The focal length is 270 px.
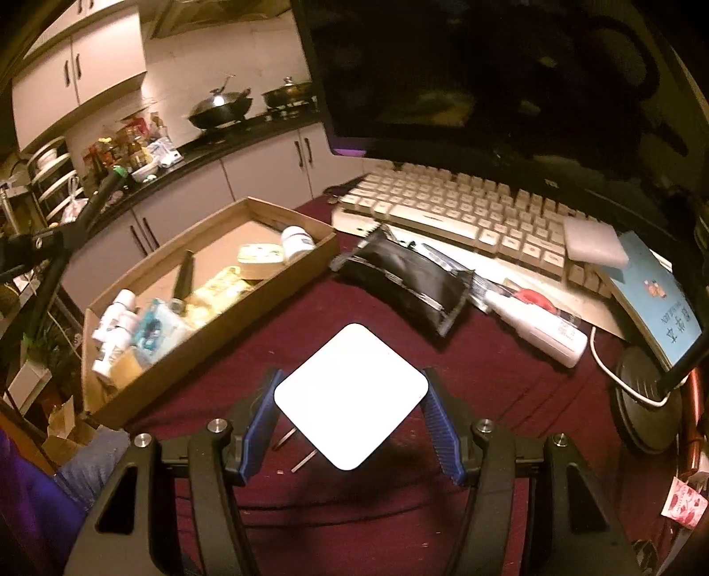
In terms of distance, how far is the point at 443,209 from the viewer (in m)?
0.293

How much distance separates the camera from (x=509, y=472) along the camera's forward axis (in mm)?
53

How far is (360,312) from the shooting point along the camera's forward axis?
240 millimetres

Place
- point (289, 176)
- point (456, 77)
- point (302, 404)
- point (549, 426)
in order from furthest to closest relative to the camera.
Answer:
point (289, 176) > point (456, 77) > point (549, 426) > point (302, 404)

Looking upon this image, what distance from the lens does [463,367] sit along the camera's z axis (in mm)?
188

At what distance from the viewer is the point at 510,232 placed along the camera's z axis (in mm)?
255

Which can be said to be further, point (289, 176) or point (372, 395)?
point (289, 176)

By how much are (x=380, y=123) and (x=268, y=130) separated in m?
0.835

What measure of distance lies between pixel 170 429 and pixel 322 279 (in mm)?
205

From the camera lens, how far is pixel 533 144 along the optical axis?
0.231 metres

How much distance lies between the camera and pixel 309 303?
254 millimetres

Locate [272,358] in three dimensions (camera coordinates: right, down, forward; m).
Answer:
(-0.065, 0.047, 0.214)

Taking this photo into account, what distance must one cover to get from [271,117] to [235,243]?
106.4 cm

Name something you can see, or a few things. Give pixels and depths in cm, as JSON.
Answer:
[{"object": "cardboard box", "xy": [231, 328], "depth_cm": 22.3}, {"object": "desk", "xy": [510, 399], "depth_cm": 16.2}, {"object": "white charger", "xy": [350, 395], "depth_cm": 9.9}]

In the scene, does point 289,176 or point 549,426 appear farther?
point 289,176

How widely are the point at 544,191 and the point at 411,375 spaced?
31.8 cm

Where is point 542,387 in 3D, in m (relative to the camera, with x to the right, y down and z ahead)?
(0.144, 0.065, 0.162)

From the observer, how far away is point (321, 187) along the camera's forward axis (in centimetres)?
128.8
